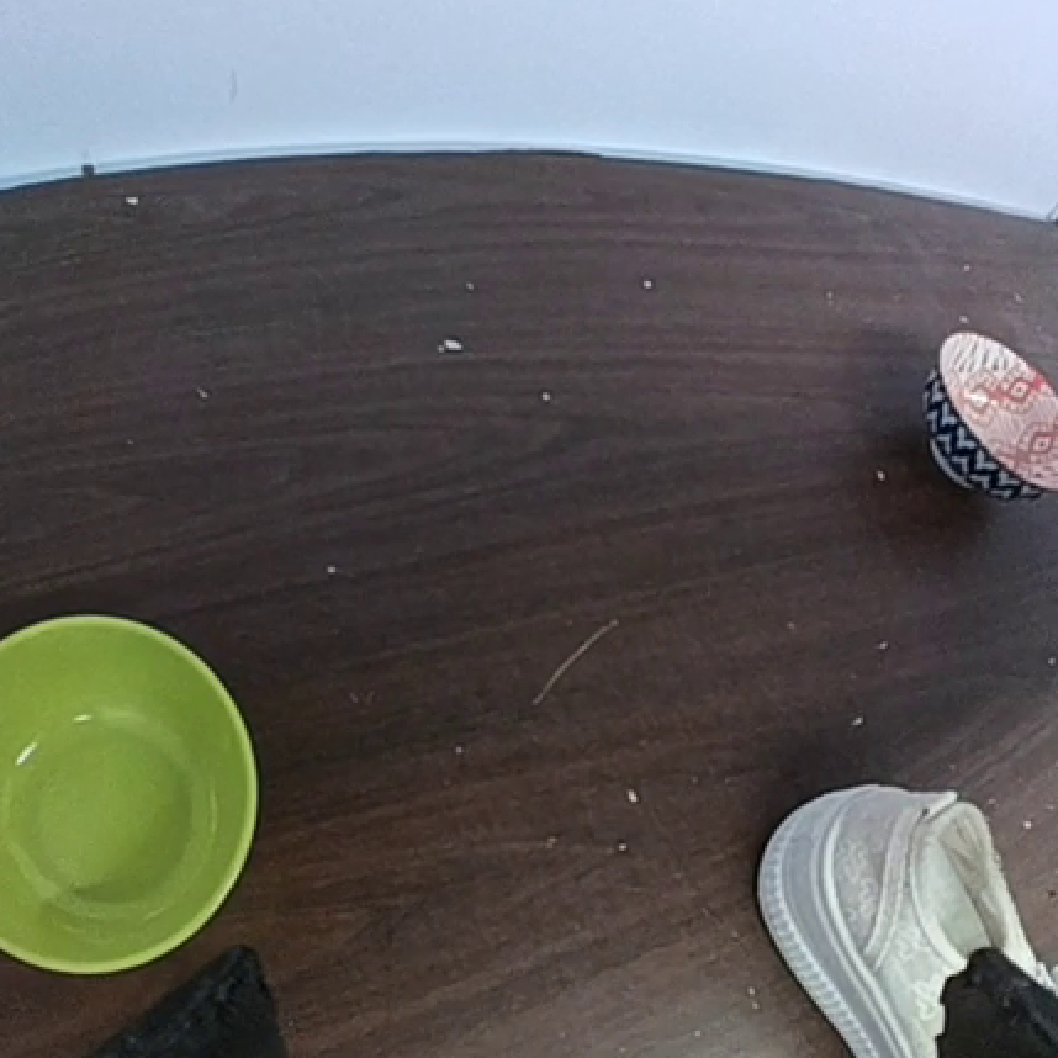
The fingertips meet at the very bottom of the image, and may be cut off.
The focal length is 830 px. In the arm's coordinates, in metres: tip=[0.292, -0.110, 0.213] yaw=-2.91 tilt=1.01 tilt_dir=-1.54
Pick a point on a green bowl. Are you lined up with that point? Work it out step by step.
Green bowl: at (85, 768)
Where the gripper would land if lowered vertically: (435, 1018)
Error right in the image ≈ -0.134 m
Error up in the image ≈ 0.068 m
Image right, in the arm's axes = (cos(yaw), sin(yaw)) = (cos(-2.91), sin(-2.91)) = (-0.973, -0.230)
Image up, in the arm's axes = (-sin(yaw), cos(yaw)) = (0.230, -0.973)
Move = error right × image right + error up × image up = -0.134 × (-0.973, -0.230) + 0.068 × (0.230, -0.973) = (0.146, -0.035) m
New position = tip + move = (0.292, -0.110) + (0.146, -0.035) = (0.438, -0.145) m
Length of the move = √(0.146² + (-0.035)²) = 0.150 m
Lined up (within 0.02 m)? 0.150 ≥ 0.02, so no
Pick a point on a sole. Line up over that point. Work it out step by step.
Sole: at (797, 898)
Where the gripper would land if lowered vertically: (435, 1018)
Error right in the image ≈ 0.131 m
Error up in the image ≈ 0.047 m
Image right, in the arm's axes = (cos(yaw), sin(yaw)) = (cos(-2.91), sin(-2.91)) = (-0.973, -0.230)
Image up, in the arm's axes = (-sin(yaw), cos(yaw)) = (0.230, -0.973)
Move = error right × image right + error up × image up = 0.131 × (-0.973, -0.230) + 0.047 × (0.230, -0.973) = (-0.117, -0.076) m
New position = tip + move = (0.292, -0.110) + (-0.117, -0.076) = (0.175, -0.186) m
Length of the move = √((-0.117)² + (-0.076)²) = 0.140 m
Lined up before moving (within 0.02 m)? 0.140 ≥ 0.02, so no
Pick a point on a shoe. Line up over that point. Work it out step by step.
Shoe: at (881, 884)
Where the gripper would land if lowered vertically: (435, 1018)
Error right in the image ≈ 0.145 m
Error up in the image ≈ 0.046 m
Image right, in the arm's axes = (cos(yaw), sin(yaw)) = (cos(-2.91), sin(-2.91)) = (-0.973, -0.230)
Image up, in the arm's axes = (-sin(yaw), cos(yaw)) = (0.230, -0.973)
Move = error right × image right + error up × image up = 0.145 × (-0.973, -0.230) + 0.046 × (0.230, -0.973) = (-0.131, -0.078) m
New position = tip + move = (0.292, -0.110) + (-0.131, -0.078) = (0.161, -0.188) m
Length of the move = √((-0.131)² + (-0.078)²) = 0.152 m
Lined up before moving (within 0.02 m)? 0.152 ≥ 0.02, so no
